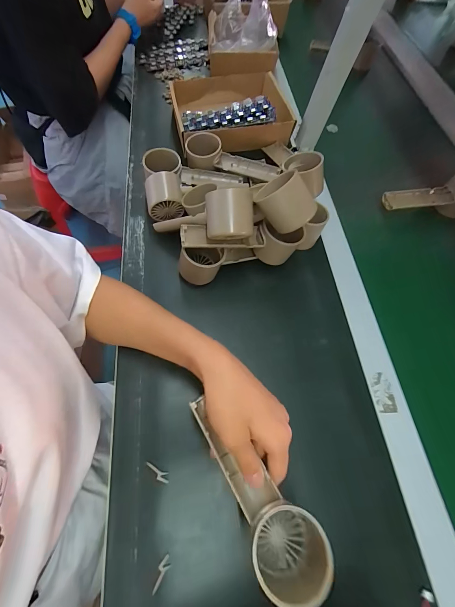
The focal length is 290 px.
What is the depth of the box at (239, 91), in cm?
54.5
